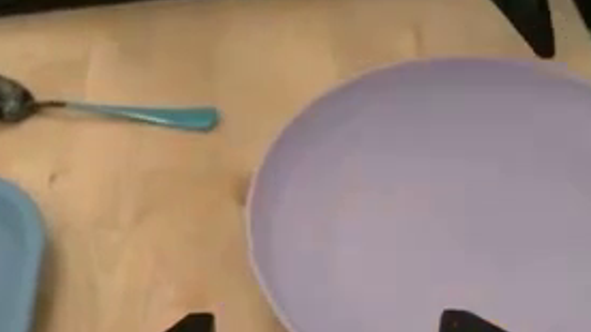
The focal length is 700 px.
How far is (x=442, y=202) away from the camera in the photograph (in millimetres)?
426

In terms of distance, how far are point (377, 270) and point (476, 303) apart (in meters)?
0.057

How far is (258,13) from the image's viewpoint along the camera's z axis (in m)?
0.564

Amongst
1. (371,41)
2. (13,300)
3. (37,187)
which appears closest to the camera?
(13,300)

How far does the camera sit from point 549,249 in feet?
1.303

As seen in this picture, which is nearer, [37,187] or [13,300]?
[13,300]

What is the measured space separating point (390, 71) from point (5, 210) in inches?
10.26

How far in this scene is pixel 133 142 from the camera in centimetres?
47.7

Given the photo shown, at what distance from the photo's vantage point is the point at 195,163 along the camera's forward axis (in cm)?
46.1

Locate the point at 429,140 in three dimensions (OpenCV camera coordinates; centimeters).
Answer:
(8.6, -1.6, 45.6)

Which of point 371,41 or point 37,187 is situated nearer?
point 37,187

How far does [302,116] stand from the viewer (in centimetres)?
43.6

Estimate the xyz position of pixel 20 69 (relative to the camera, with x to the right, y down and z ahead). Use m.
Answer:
(-0.215, -0.075, 0.540)

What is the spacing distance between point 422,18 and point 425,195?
17.5cm

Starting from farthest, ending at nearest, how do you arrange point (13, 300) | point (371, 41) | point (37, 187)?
point (371, 41) > point (37, 187) > point (13, 300)

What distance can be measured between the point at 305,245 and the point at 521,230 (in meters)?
0.127

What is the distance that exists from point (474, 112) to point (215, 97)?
0.587 feet

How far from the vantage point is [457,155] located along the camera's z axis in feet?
1.472

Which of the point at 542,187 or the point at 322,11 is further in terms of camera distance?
the point at 322,11

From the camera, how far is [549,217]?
413mm

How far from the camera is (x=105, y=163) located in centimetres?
46.6

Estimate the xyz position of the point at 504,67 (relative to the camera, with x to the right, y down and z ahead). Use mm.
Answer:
(133, -62, 458)

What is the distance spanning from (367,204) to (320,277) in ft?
0.209
